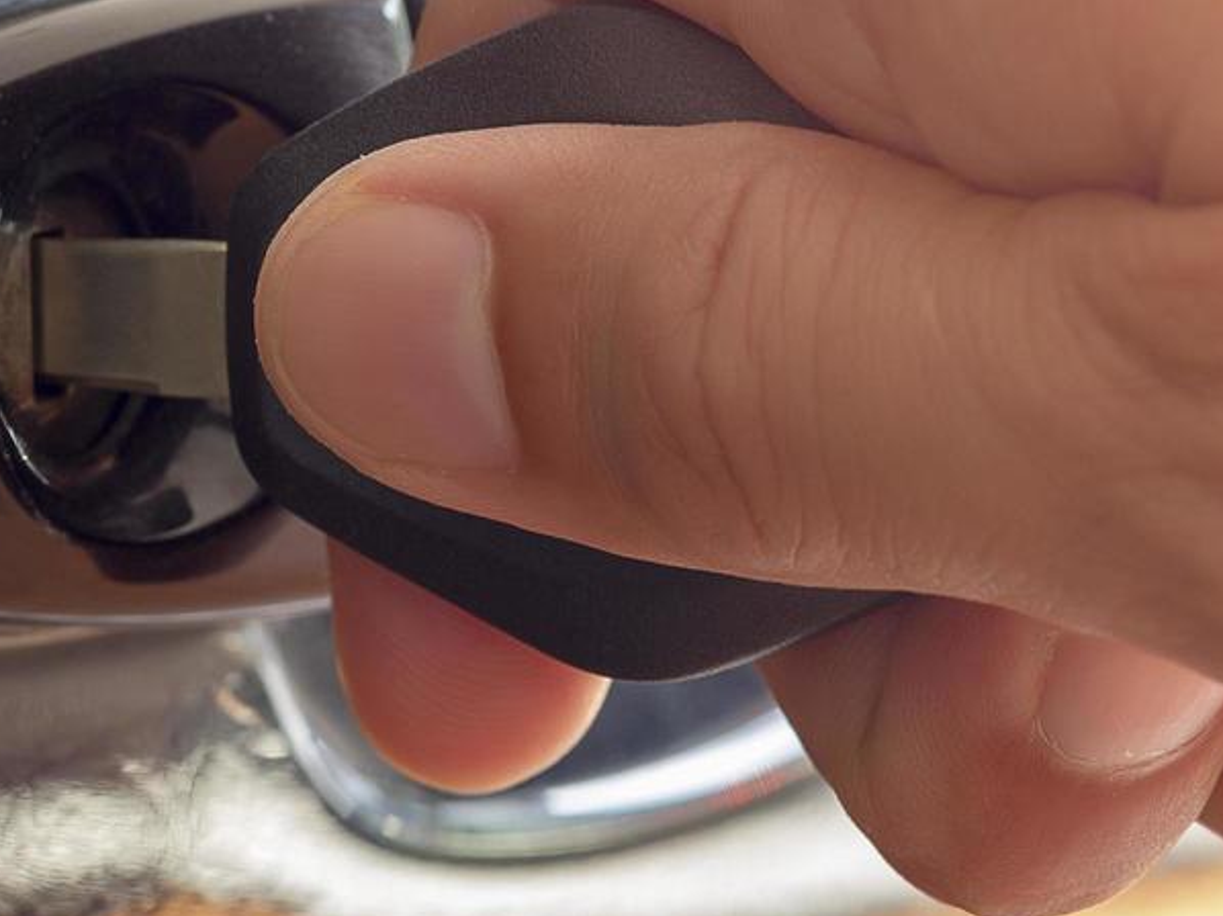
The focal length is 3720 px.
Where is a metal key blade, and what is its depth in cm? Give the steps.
Location: (131, 315)
Opposite edges: (35, 285), (221, 340)
Size in the image = sqrt((221 - 35)**2 + (340 - 285)**2) = 194 px
Real size ~ 1.2 cm
Distance from the camera = focal length * real size / size in the image = 3720 * 1.2 / 194 = 23.0 cm
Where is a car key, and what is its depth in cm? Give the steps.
Location: (350, 499)
Opposite edges: (273, 150), (735, 661)
Size in the image = sqrt((735 - 273)**2 + (661 - 150)**2) = 689 px
Real size ~ 4.0 cm
Distance from the camera = focal length * real size / size in the image = 3720 * 4.0 / 689 = 21.6 cm
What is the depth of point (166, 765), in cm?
24.6
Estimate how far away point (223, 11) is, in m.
0.24
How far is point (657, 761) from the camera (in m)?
0.28
